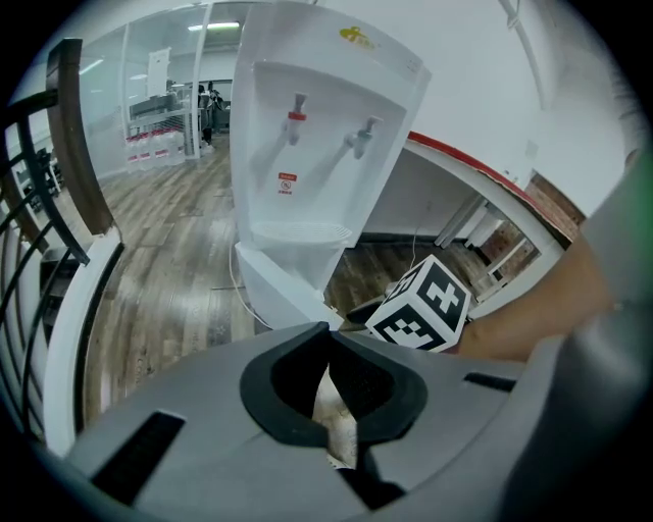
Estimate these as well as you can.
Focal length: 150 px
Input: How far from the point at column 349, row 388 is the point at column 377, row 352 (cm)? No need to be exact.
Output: 4 cm
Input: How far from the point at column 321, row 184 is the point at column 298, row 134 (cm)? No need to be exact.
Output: 12 cm
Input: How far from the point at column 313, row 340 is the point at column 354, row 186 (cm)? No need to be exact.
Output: 32 cm
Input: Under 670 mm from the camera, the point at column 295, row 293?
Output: yes
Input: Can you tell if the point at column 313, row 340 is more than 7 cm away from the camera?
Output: yes
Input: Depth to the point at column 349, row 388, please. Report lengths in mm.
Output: 81 mm
